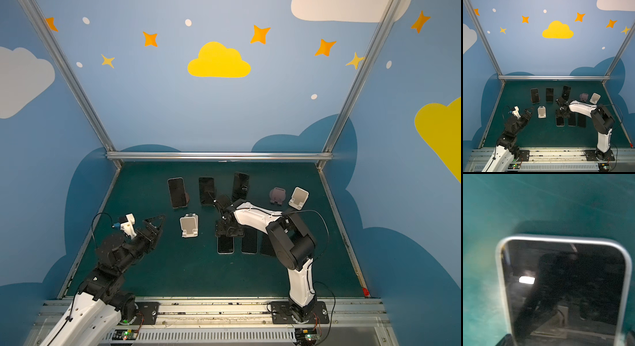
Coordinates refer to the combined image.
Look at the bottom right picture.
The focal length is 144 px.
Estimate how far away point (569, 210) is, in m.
0.076
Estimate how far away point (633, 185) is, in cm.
6.7
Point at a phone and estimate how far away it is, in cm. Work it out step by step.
Position in the image: (564, 296)
Endpoints: (504, 315), (624, 315)
Size in the image = 624 - 504 = 120 px
Actual size: about 8.0 cm
Depth = focal length * actual size / size in the image = 144 * 8.0 / 120 = 9.6 cm
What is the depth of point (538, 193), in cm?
7.5
